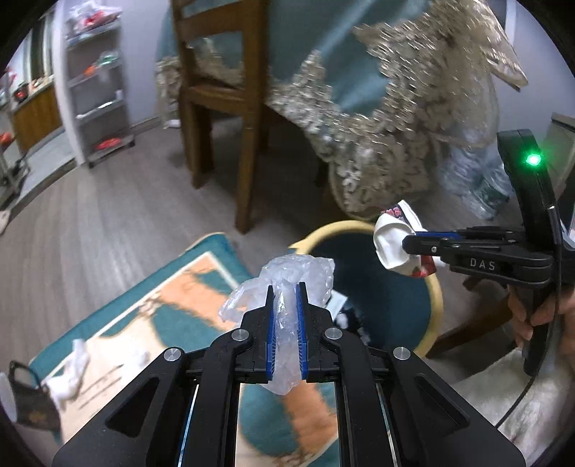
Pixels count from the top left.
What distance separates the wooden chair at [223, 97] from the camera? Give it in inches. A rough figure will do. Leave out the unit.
17
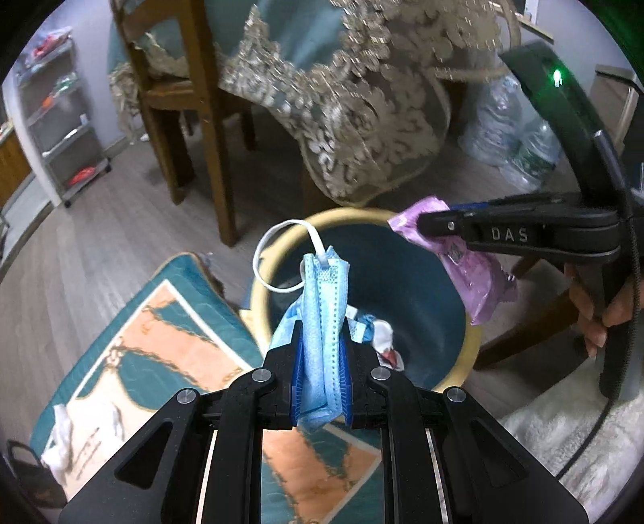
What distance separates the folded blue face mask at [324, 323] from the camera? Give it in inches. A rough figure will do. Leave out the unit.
4
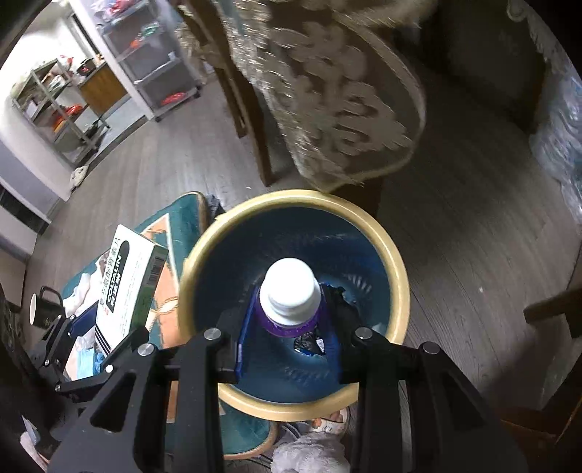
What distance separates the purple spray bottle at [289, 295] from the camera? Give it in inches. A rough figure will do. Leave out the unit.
4
